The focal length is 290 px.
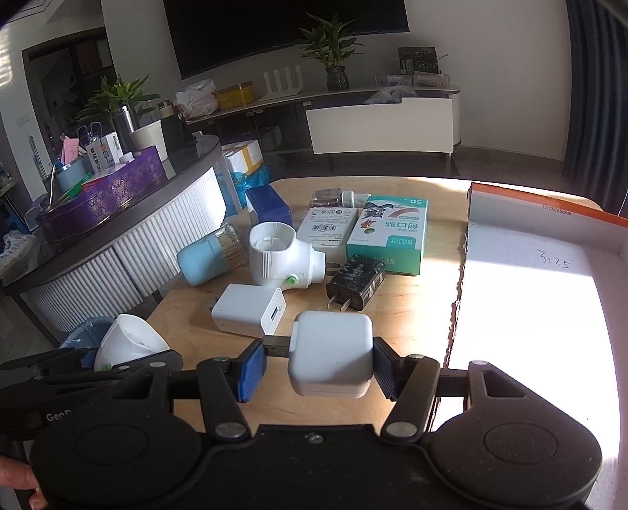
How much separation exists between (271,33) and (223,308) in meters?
1.551

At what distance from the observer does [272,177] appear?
4.611ft

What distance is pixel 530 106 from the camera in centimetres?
101.1

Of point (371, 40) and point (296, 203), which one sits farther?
point (371, 40)

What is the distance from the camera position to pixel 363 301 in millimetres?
226

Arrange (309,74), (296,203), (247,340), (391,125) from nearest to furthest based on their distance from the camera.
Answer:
(247,340), (296,203), (391,125), (309,74)

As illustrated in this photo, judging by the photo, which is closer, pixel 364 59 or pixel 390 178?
pixel 390 178

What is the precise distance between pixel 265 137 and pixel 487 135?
1.159 metres

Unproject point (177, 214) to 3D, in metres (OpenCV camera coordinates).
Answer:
(-0.294, -0.127, 0.562)

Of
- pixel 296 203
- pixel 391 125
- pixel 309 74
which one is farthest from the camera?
pixel 309 74

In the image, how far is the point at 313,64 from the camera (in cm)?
122.1

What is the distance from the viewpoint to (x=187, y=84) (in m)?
1.460

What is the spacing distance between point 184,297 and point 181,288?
17 mm

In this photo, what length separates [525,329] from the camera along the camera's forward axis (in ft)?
0.599

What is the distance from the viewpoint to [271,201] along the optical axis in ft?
0.964

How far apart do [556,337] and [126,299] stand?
670 millimetres

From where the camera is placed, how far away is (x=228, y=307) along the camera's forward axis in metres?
0.229

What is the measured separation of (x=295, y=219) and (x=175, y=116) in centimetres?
57.4

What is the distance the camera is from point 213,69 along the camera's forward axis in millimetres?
1360

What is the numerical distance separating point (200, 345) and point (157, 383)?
175 mm

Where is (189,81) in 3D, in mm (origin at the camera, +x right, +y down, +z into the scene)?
(-809, -1236, 1440)

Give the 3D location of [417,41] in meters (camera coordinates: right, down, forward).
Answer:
(0.493, -1.133, 1.016)

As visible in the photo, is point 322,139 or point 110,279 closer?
point 110,279
